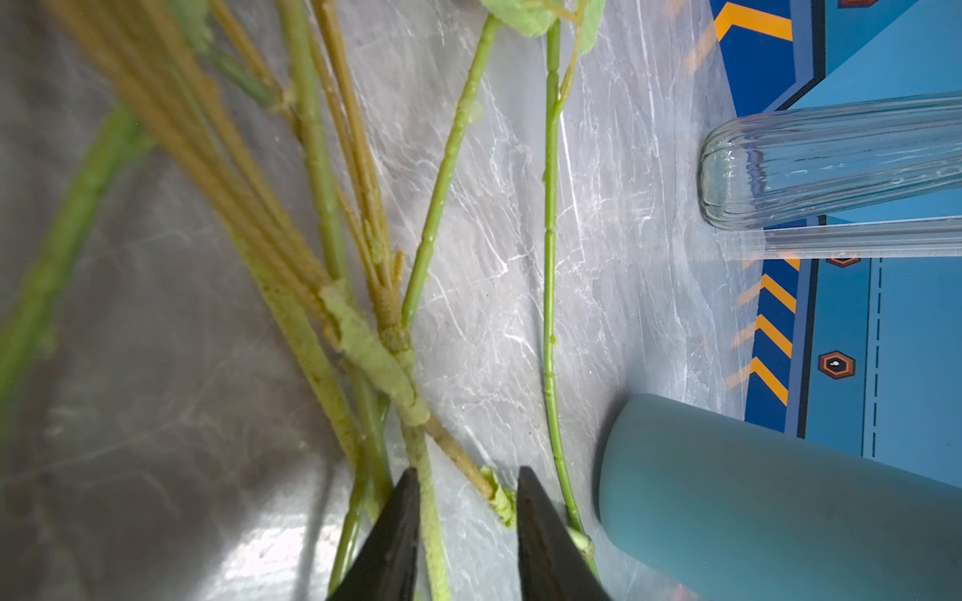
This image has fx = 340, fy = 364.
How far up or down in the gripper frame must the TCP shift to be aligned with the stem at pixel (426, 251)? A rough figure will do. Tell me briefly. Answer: The stem at pixel (426, 251) is 0.05 meters up.
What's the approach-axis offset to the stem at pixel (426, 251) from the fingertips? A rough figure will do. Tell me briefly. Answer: Something like 0.05 meters.
